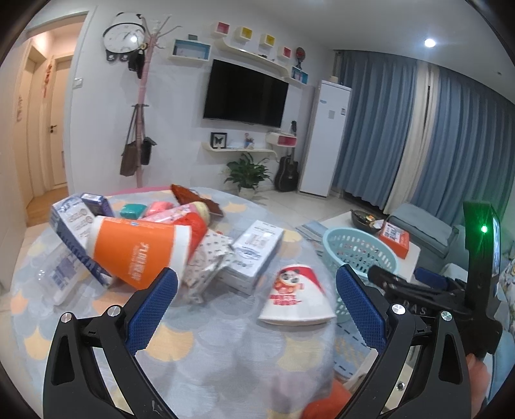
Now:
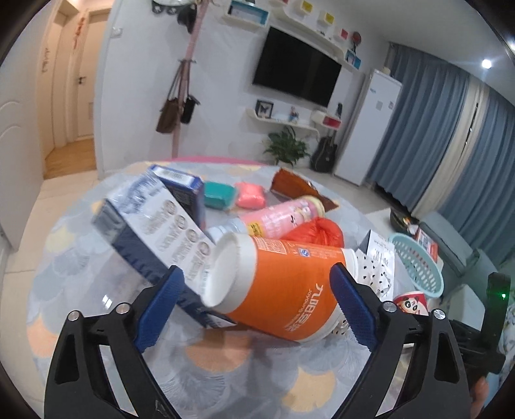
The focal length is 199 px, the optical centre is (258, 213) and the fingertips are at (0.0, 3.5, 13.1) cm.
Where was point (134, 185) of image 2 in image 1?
[66, 200]
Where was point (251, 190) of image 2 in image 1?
[156, 205]
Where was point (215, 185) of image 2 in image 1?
[133, 205]
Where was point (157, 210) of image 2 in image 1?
[76, 212]
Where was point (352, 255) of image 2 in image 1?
[186, 229]
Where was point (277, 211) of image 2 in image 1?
[160, 214]
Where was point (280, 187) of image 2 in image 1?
[183, 201]
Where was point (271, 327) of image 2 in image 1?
[122, 275]
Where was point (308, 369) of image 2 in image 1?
[169, 326]
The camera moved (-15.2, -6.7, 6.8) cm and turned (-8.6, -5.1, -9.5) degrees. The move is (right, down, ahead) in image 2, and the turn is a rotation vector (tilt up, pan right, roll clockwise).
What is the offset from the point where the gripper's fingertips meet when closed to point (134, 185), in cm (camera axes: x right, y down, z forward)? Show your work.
In image 1: (66, 200)
Lens distortion: too large to triangulate
Depth by eye ≈ 12.4 cm
Right of the camera ≈ -9.0 cm
Down from the camera ≈ -2.0 cm
From the fingertips = (right, down, depth) - fingertips = (-9.0, -2.0, 12.4) - (0.0, 3.5, 13.1) = (-9.0, -5.5, -0.7) cm
Would closing now pinch that exact spot? no
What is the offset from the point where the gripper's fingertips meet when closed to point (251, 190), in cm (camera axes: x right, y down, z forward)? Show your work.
In image 1: (156, 205)
Lens distortion: too large to triangulate
Depth by eye ≈ 31.1 cm
Right of the camera = (x - centre x) × depth / focal length = (251 - 258) × 31.1 / 199 = -1.1 cm
Down from the camera = (y - centre y) × depth / focal length = (190 - 213) × 31.1 / 199 = -3.6 cm
From the fingertips = (right, down, depth) - fingertips = (-1.1, -3.6, 31.1) - (0.0, 3.5, 13.1) = (-1.1, -7.1, 18.0) cm
Would closing now pinch that exact spot? no
